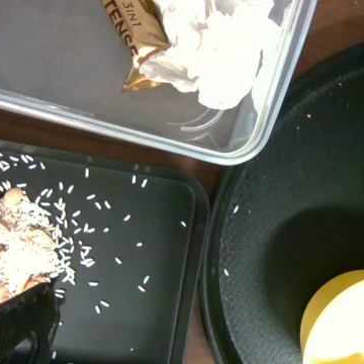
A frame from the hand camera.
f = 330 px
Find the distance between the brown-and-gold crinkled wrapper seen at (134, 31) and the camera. about 21.2 cm
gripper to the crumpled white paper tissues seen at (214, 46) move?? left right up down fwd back left by 0.3 cm / up by 6.0 cm / forward by 13.8 cm
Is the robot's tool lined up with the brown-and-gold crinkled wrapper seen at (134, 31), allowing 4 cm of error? no
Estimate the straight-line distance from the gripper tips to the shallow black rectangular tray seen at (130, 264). about 17.6 cm
